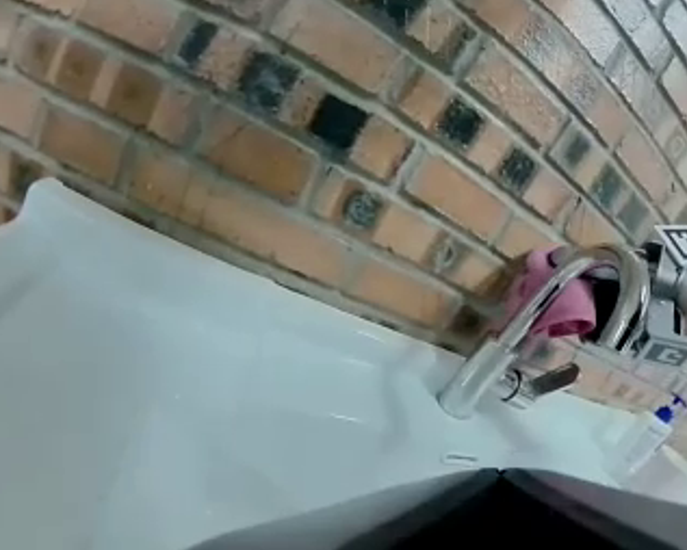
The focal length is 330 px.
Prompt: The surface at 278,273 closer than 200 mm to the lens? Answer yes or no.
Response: no

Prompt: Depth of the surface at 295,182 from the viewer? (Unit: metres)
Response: 0.325 m

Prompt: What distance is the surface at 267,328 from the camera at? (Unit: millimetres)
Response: 339 mm

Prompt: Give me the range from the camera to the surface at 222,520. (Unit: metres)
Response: 0.209 m

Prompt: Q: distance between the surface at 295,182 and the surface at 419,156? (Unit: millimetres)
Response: 120 mm

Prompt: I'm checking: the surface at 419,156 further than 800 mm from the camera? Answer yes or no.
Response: no

